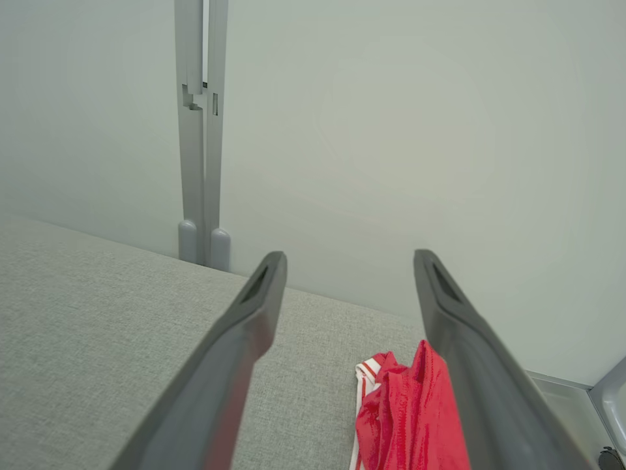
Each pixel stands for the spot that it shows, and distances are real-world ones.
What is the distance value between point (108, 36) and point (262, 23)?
10.39 inches

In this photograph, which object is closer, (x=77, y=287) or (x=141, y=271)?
(x=77, y=287)

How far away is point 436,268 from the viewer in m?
0.095

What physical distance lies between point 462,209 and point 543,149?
0.156 meters

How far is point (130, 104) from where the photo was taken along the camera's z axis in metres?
0.587

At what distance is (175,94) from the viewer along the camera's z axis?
562mm

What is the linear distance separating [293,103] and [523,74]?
1.146 feet

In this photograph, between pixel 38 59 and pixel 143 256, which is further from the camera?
pixel 38 59

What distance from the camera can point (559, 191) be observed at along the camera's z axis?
0.508 m

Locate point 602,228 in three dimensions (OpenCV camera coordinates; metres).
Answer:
(0.512, -0.012, 0.521)

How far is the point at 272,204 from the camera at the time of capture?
0.631 metres

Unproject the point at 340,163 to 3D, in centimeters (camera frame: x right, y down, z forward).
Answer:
(4.9, -12.4, 56.1)

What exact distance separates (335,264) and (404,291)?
6.21 inches

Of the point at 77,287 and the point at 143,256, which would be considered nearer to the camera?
the point at 77,287

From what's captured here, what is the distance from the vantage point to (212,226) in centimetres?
68.8

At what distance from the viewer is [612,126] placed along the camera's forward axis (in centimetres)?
44.4

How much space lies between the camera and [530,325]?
65.1 cm

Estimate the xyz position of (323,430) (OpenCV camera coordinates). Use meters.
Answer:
(0.009, 0.153, 0.251)

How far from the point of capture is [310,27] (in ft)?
1.536

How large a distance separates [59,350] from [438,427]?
11.86 inches

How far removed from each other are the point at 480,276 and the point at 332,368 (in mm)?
448

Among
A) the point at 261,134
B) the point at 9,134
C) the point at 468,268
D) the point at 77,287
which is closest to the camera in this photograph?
the point at 77,287

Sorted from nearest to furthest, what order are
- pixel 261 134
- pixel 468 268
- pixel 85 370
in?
pixel 85 370
pixel 261 134
pixel 468 268
